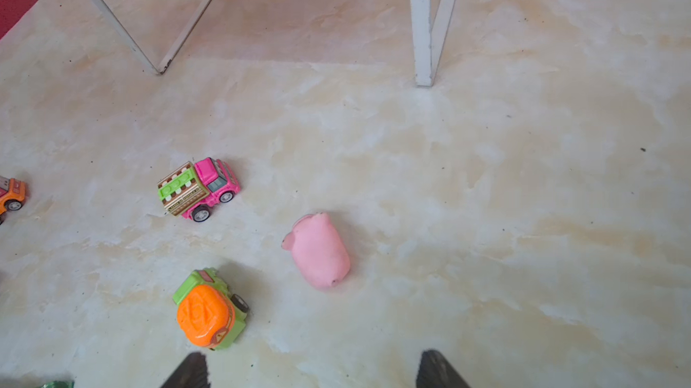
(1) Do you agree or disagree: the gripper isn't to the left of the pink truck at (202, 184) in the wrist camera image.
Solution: agree
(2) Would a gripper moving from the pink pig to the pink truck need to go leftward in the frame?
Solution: yes
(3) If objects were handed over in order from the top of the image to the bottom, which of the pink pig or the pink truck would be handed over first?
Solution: the pink truck
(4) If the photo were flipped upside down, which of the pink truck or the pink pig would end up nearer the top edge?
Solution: the pink pig
